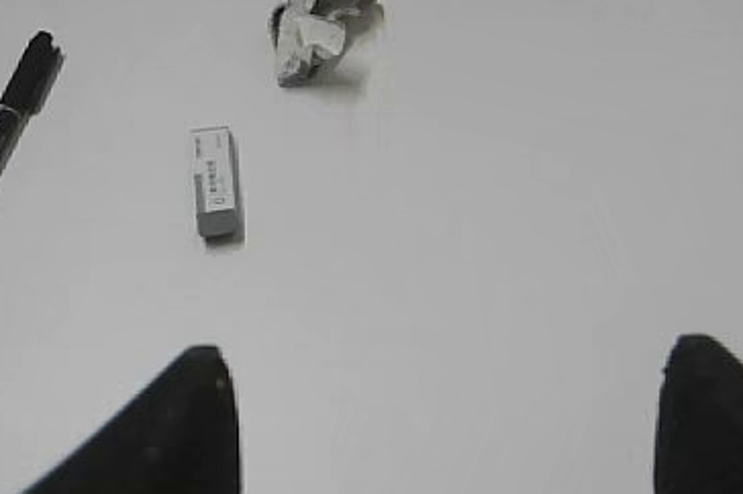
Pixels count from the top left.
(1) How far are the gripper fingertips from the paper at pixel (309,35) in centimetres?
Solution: 35.6 cm.
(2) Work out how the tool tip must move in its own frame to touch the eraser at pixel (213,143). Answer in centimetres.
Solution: 9.7 cm to the left; 7.5 cm down; 30.0 cm forward.
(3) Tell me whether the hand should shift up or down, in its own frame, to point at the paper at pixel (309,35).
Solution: Down.
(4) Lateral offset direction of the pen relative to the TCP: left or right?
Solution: Left.
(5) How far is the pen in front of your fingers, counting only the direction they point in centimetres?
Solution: 32.6 cm.
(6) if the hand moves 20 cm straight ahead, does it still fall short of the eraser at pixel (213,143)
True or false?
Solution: True.
